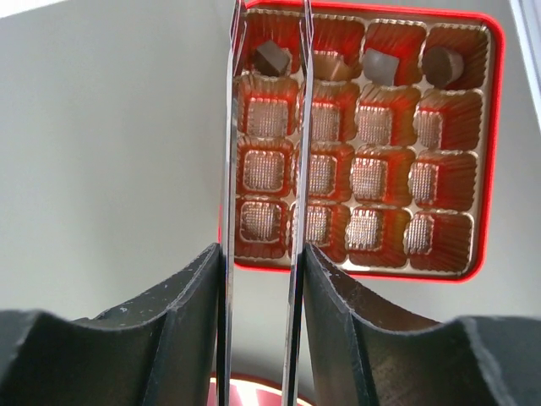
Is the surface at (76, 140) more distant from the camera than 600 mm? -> no
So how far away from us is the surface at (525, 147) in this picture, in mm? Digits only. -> 280
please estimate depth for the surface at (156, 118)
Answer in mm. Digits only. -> 278
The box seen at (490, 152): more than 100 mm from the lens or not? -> yes
